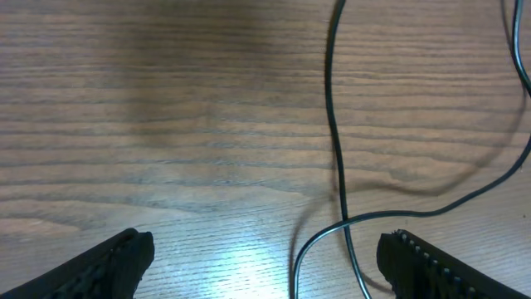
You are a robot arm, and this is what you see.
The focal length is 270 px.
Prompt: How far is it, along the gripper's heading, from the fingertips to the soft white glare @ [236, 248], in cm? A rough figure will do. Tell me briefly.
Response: The soft white glare @ [236, 248]: 8 centimeters.

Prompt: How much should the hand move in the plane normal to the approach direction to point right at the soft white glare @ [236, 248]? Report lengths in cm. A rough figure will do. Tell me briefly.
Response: Move 2 centimeters to the left and 9 centimeters down.

